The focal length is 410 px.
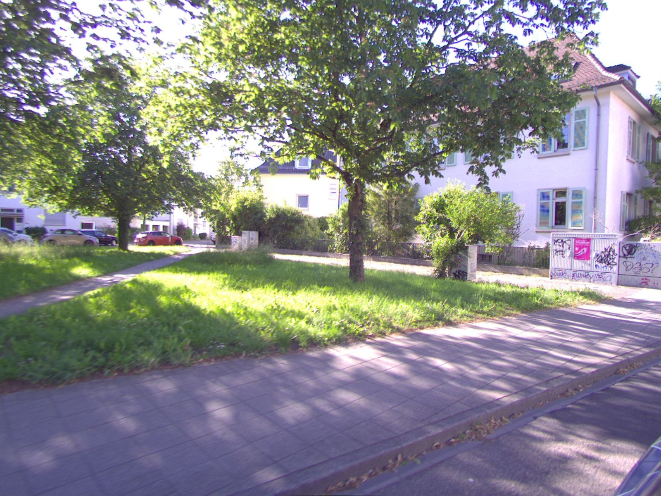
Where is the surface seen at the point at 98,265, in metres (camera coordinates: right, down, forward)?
(-8.19, 0.62, 14.59)

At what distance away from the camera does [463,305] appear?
769cm

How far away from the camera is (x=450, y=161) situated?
22.4m

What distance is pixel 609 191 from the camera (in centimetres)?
1685

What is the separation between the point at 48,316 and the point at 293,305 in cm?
338

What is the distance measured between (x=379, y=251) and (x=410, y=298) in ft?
46.7

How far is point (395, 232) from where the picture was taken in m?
23.1

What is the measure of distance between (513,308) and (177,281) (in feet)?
23.9

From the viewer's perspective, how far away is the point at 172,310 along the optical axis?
618 centimetres

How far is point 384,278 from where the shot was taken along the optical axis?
11864 millimetres

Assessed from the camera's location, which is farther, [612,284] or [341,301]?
[612,284]

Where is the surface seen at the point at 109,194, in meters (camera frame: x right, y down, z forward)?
(-12.70, -2.95, 23.70)

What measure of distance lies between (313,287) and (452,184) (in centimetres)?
1084

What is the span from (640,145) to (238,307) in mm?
21592

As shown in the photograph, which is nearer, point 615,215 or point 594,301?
point 594,301

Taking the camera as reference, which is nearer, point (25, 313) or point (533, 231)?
point (25, 313)

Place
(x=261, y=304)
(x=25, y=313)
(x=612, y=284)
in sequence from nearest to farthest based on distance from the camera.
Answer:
(x=25, y=313) < (x=261, y=304) < (x=612, y=284)

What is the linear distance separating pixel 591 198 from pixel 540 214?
2.18 metres

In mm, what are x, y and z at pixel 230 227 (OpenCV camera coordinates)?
(-8021, -1612, 32976)

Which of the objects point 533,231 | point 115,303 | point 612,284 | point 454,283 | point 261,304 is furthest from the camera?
point 533,231

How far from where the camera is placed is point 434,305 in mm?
7314

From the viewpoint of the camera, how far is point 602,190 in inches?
671

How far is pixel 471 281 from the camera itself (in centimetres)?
1157
